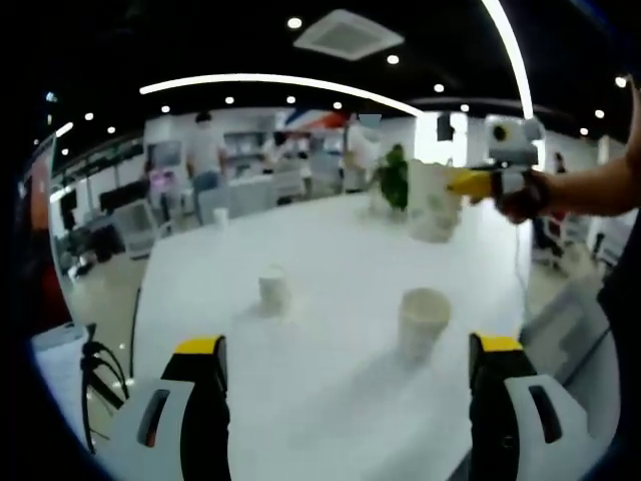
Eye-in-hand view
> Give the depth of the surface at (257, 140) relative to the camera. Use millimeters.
4403 millimeters
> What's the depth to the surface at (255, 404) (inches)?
8.3 inches
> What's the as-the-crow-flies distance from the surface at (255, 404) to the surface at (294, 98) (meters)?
6.014 meters
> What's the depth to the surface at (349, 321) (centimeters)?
37.6 centimeters
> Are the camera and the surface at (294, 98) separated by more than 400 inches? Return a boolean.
false
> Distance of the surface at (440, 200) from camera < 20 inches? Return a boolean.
true
